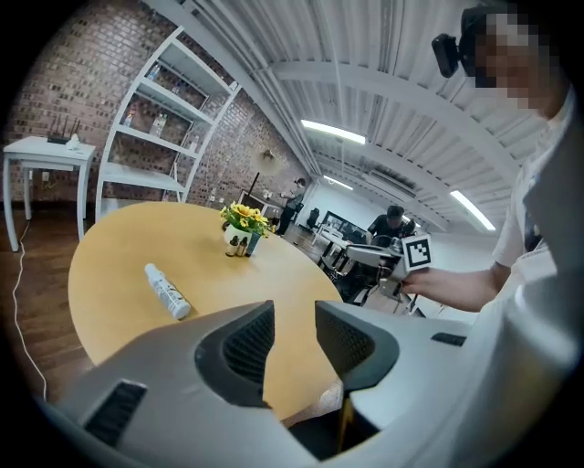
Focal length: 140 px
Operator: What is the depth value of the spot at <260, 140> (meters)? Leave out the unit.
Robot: 2.727
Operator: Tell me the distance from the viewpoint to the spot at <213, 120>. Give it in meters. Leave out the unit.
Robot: 1.641
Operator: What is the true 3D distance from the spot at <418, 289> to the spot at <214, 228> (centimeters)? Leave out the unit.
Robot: 78.1
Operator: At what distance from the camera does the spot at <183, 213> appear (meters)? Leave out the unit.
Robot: 0.570
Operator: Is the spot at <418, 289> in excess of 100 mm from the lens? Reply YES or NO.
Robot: YES.
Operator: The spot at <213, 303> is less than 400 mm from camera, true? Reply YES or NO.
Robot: YES.
